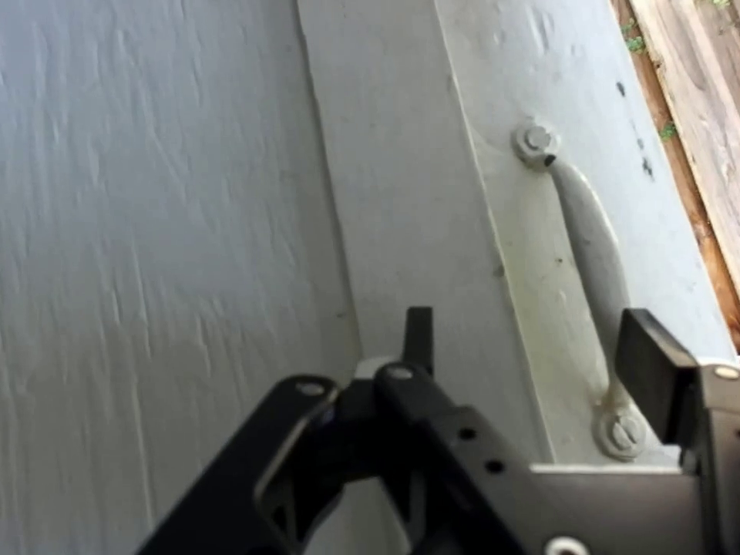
dist the point at (227, 208) to the curved painted handle at (593, 238)?
12.1 centimetres

Give the depth of the curved painted handle at (593, 238) relative to the camera.
17.4 centimetres

the camera and the point at (593, 226) more than 40 centimetres apart?
no

Depth estimate for the point at (227, 339), please.
18.5 centimetres

how far away is the point at (227, 208) from the camera in this shot
19.6 centimetres

What depth would a depth sensor at the camera report for the point at (308, 367)?
18.0 centimetres

I want to know how far the point at (389, 48) is from the point at (480, 25).
3.5 centimetres

More than 40 centimetres between the camera and the point at (389, 48)?
no

